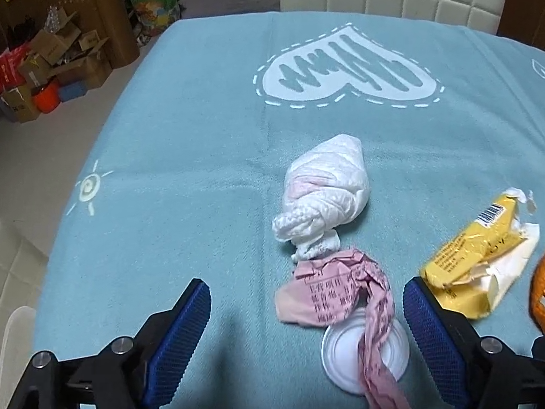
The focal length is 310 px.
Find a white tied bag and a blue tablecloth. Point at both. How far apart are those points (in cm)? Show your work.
White tied bag: pixel (328, 192), depth ≈ 15.2 cm
Blue tablecloth: pixel (188, 167), depth ≈ 19.6 cm
Offset across the image ≈ 9.2 cm
Depth offset = 19.6 - 15.2 = 4.4 cm
Distance = √(offset across the image² + depth offset²) = √(9.2² + 4.4²) = 10.2 cm
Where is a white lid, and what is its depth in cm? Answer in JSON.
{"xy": [348, 362], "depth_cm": 13.0}
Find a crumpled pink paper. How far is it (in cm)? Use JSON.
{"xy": [338, 297], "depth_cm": 13.0}
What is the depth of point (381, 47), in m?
0.28
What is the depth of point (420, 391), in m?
0.12
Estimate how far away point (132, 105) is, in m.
0.24
